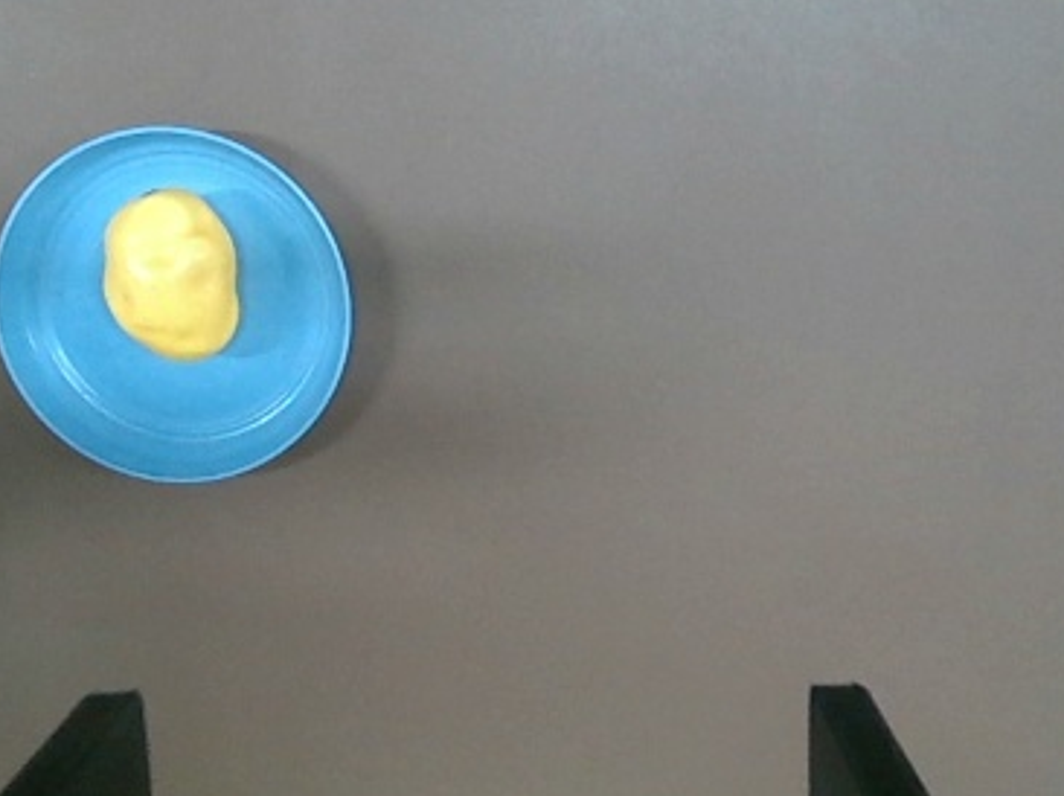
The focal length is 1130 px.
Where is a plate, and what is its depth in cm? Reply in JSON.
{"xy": [161, 422], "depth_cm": 63.1}
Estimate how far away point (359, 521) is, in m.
0.65
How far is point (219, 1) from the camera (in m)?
0.60
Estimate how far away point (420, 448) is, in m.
0.64
